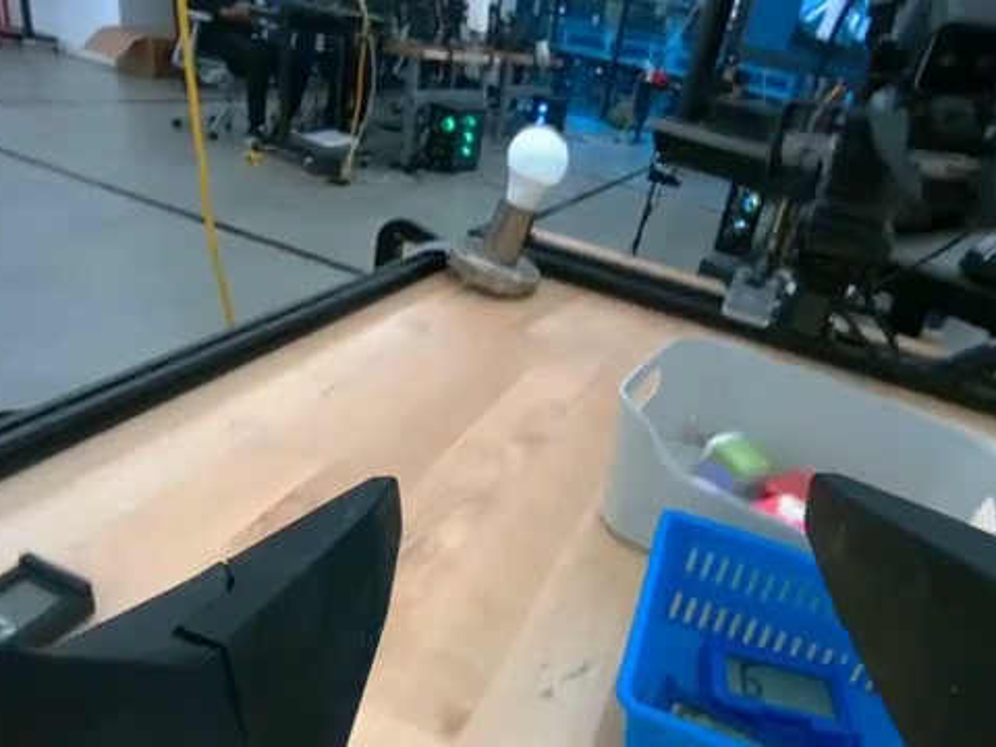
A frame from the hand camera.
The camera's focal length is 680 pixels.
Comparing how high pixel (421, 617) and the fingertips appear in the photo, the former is lower.
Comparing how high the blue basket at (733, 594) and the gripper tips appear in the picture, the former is lower.
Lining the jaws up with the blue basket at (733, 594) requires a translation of 0.077 meters to the right and 0.139 meters down.
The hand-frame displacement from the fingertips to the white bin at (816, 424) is 0.161 meters to the right, 0.112 meters down and 0.286 meters forward.
